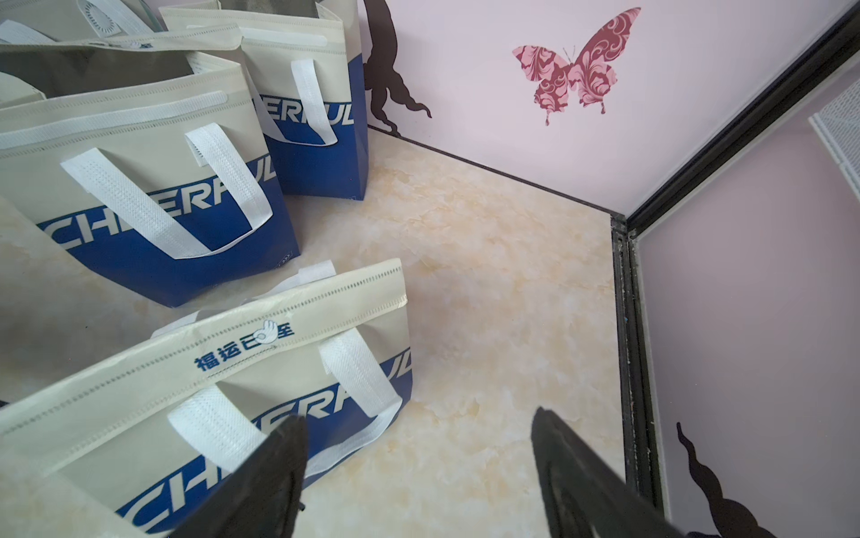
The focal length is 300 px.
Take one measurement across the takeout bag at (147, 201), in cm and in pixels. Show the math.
Real size ~ 26.4 cm
Endpoints: (133, 37), (156, 300)
Size in pixels = sqrt((156 - 133)**2 + (300 - 37)**2) = 264 px
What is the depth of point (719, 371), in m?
0.409
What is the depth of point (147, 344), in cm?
15.0
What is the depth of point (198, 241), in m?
0.306
